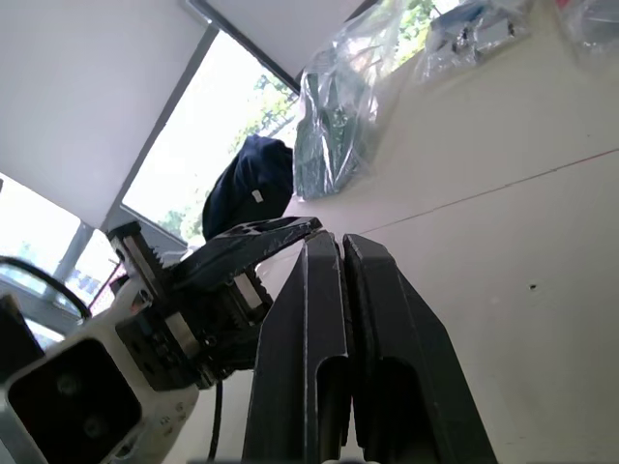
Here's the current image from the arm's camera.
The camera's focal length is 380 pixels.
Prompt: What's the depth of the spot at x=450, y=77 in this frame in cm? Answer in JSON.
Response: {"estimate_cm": 45.1}

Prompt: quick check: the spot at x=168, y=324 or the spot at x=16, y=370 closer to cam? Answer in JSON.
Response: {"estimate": "spot at x=16, y=370"}

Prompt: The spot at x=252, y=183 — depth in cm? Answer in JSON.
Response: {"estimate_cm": 101.1}

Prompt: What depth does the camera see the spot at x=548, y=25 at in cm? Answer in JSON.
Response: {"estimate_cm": 34.7}

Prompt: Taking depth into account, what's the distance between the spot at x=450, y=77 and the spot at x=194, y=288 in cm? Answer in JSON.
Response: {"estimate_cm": 42.3}

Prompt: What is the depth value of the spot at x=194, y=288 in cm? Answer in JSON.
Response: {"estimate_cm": 15.1}

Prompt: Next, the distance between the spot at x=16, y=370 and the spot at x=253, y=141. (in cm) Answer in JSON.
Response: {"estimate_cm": 93.1}

